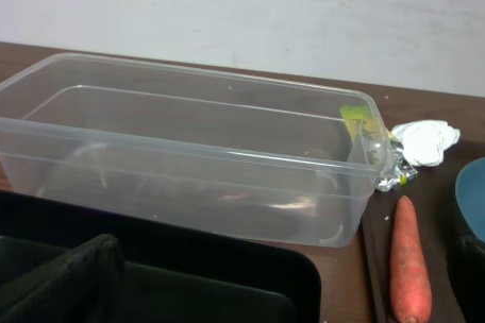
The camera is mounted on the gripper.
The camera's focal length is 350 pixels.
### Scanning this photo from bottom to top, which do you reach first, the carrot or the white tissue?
the carrot

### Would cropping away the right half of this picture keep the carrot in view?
no

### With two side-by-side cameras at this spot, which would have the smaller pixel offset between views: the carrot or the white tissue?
the white tissue

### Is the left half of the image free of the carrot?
yes

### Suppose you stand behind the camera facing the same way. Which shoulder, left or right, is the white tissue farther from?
left

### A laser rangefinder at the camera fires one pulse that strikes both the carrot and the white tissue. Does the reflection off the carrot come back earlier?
yes

